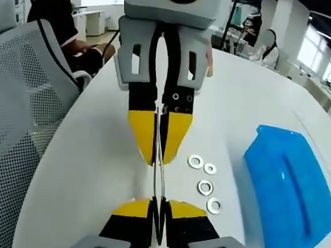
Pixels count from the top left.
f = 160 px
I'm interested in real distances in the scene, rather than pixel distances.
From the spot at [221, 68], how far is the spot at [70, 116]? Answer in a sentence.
Taking depth into account, the spot at [221, 68] and the spot at [70, 116] are 18.1 inches apart.
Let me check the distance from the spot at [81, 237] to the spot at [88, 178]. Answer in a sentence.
In the real scene, the spot at [81, 237] and the spot at [88, 178] are separated by 2.6 inches, point to point.
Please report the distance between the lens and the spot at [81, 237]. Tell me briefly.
The spot at [81, 237] is at a depth of 3.9 inches.
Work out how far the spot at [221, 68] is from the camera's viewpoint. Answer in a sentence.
The image puts the spot at [221, 68] at a depth of 18.7 inches.
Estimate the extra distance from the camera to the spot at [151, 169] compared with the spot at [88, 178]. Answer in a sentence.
Along the depth axis, the spot at [151, 169] lies beyond the spot at [88, 178] by 0.9 inches.
